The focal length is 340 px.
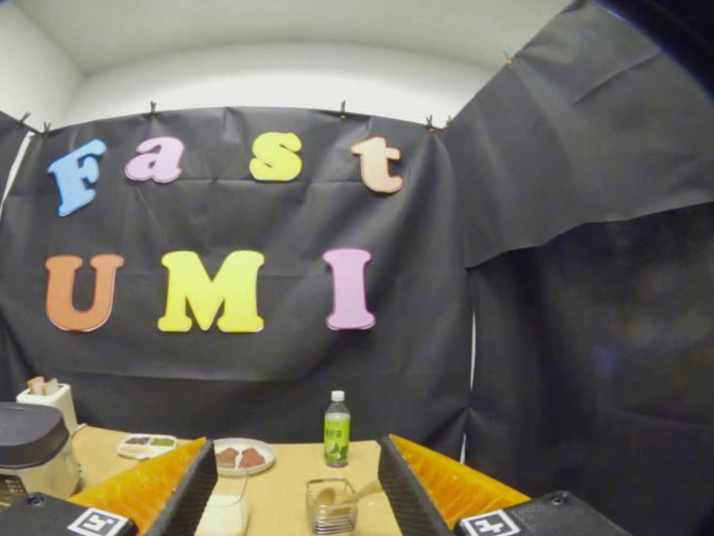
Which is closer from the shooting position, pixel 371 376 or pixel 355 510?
pixel 355 510

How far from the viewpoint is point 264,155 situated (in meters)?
1.127

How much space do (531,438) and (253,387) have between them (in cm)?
90.2

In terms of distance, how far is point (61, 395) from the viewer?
1.755 ft

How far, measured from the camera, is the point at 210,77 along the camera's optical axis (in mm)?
1163

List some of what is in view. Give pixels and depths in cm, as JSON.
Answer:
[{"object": "chopstick holder", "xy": [332, 514], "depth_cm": 36.6}]

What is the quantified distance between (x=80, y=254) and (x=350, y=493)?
1149 mm

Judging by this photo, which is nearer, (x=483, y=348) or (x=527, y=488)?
(x=527, y=488)

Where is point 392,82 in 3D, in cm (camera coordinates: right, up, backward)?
(22.7, 105.0, -139.4)

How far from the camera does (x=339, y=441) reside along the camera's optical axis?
0.675 m

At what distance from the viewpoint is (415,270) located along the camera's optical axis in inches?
45.51

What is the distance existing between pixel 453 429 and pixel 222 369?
85.7cm

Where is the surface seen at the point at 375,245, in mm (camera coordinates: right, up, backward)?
(66, 86, -1133)

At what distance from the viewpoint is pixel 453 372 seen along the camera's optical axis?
1076mm

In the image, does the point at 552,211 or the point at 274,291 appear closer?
the point at 552,211

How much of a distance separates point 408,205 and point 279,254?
1.654ft

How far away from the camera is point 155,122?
1025mm

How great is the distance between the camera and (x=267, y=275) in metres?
1.052
